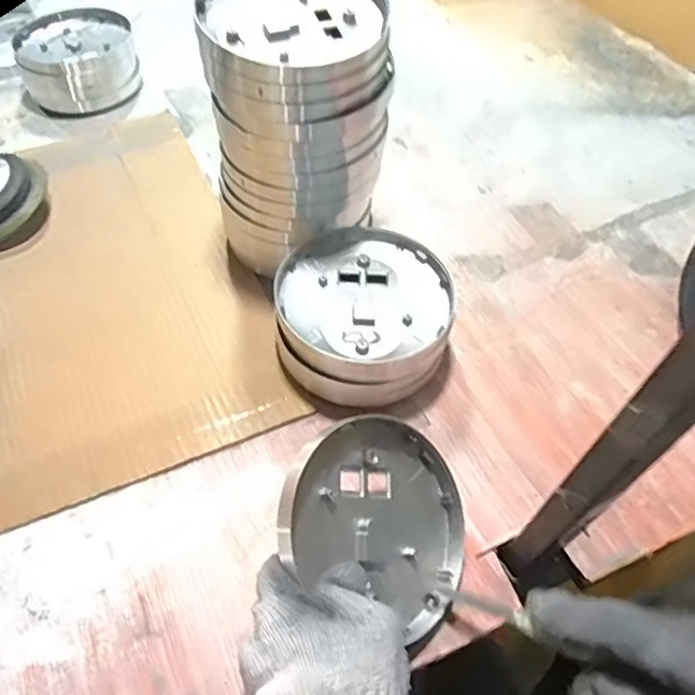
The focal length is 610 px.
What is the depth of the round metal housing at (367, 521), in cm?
38.9
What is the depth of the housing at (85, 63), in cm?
74.5
